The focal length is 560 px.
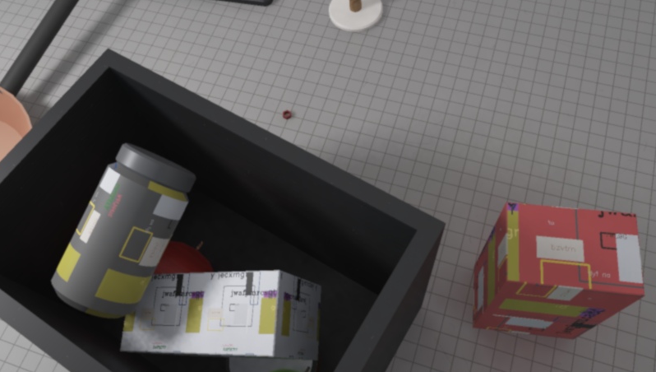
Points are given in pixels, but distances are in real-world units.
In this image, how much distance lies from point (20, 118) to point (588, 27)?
0.699 meters

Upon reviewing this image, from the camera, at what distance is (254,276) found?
40.6cm

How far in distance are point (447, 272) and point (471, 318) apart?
5.1 centimetres

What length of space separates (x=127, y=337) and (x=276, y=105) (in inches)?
13.38

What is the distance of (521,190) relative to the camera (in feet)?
1.991

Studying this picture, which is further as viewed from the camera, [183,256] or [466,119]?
[466,119]

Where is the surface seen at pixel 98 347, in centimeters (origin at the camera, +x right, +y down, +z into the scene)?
(-16.6, 11.6, 40.6)

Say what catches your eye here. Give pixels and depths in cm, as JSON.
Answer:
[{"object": "box", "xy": [556, 270], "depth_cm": 40.4}, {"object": "jar", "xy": [122, 234], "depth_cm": 38.9}]

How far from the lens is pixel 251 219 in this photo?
0.602 meters

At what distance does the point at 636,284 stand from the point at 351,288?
0.265m

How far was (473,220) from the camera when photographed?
59.6 centimetres

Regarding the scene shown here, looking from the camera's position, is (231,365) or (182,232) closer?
(231,365)

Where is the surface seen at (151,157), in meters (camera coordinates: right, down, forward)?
(-0.124, -0.020, 0.394)

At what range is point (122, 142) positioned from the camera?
19.69 inches

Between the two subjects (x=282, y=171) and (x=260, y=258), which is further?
(x=260, y=258)

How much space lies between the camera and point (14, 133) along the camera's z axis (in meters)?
0.688

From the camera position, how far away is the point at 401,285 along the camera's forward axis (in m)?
0.348

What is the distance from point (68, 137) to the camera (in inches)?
17.36
